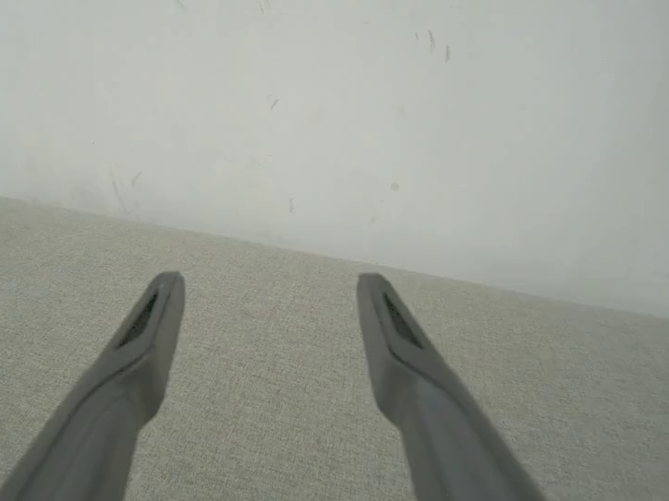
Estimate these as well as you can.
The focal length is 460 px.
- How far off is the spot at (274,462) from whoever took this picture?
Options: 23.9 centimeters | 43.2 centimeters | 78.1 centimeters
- 23.9 centimeters
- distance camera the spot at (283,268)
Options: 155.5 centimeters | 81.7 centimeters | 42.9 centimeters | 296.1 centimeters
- 42.9 centimeters
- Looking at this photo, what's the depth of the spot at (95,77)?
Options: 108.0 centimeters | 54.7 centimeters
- 54.7 centimeters
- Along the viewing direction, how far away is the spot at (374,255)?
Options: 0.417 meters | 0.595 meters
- 0.595 meters
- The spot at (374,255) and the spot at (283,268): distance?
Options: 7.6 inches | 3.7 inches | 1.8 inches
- 7.6 inches
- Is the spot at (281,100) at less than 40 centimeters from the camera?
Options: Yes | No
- No
